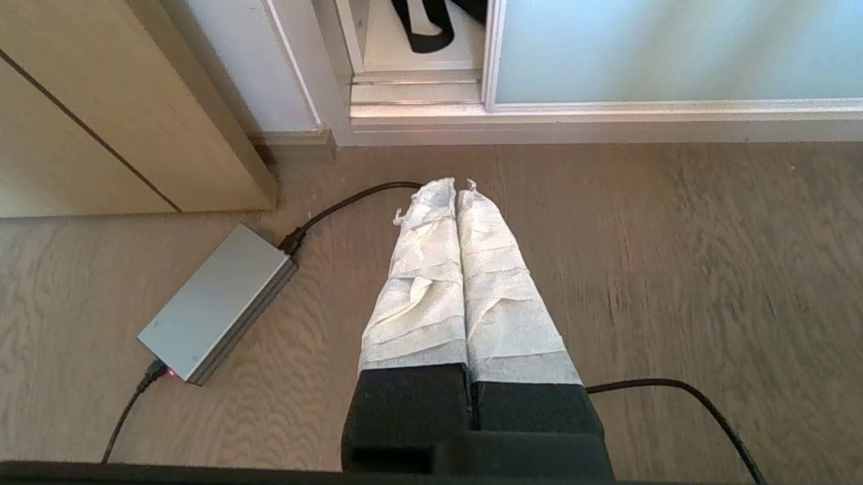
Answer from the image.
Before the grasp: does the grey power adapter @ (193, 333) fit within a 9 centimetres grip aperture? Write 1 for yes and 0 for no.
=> 0
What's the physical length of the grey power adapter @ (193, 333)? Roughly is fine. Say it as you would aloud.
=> twenty-two centimetres
